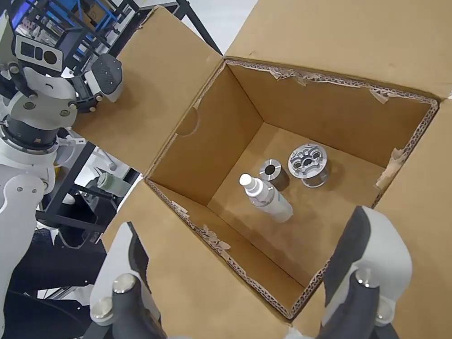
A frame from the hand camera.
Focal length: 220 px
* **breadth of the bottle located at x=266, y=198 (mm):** 37
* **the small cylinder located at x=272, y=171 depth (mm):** 368
